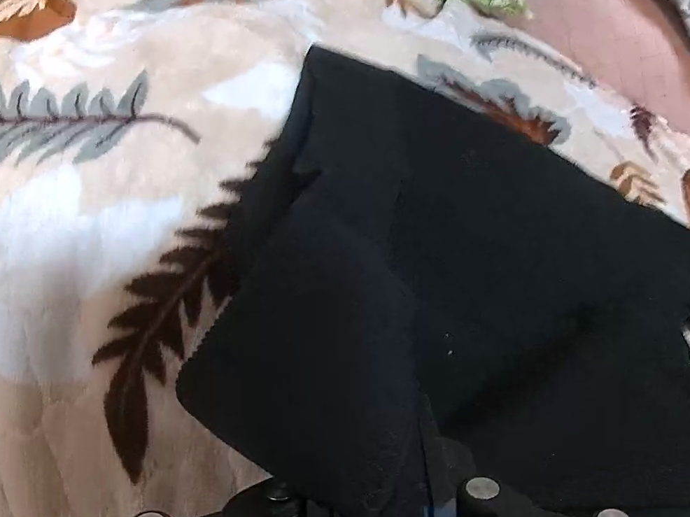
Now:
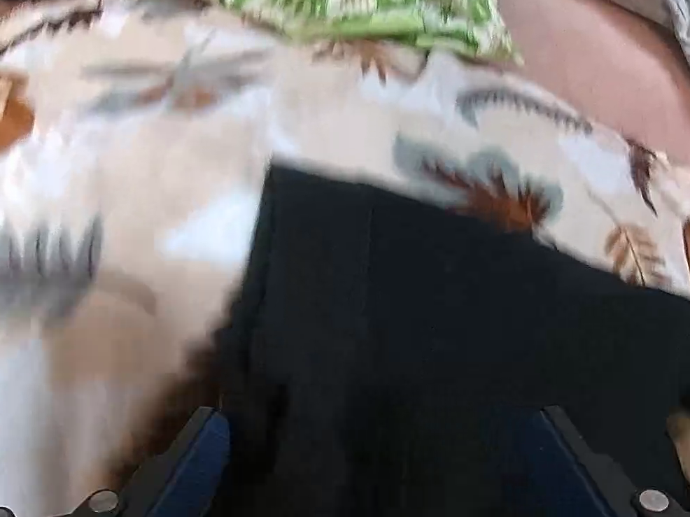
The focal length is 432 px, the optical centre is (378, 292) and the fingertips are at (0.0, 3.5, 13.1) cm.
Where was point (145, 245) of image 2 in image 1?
[190, 95]
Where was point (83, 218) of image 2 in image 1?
[127, 75]
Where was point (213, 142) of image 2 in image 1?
[257, 27]
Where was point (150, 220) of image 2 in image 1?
[197, 77]
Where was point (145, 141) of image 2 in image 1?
[189, 23]
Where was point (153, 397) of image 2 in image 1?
[188, 213]
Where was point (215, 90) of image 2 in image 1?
out of view
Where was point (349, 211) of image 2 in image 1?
[384, 88]
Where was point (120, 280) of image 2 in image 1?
[161, 122]
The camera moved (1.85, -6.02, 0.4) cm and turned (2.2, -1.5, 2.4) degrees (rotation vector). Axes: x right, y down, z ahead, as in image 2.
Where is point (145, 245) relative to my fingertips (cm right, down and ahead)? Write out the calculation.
Match in image 1: (190, 95)
Lens distortion: too large to triangulate
Depth ≈ 17.1 cm
Right of the camera ≈ -10.3 cm
Down from the camera ≈ -2.1 cm
From the fingertips = (right, down, depth) - fingertips = (-10.3, -2.1, 17.1) - (0.0, 3.5, 13.1) = (-10.3, -5.6, 4.0) cm
Between the fingers? no
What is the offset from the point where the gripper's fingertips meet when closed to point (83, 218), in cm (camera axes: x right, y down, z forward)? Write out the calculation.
Match in image 1: (127, 75)
Lens distortion: too large to triangulate
Depth ≈ 16.8 cm
Right of the camera ≈ -14.0 cm
Down from the camera ≈ -3.5 cm
From the fingertips = (right, down, depth) - fingertips = (-14.0, -3.5, 16.8) - (0.0, 3.5, 13.1) = (-14.0, -7.0, 3.7) cm
Between the fingers? no
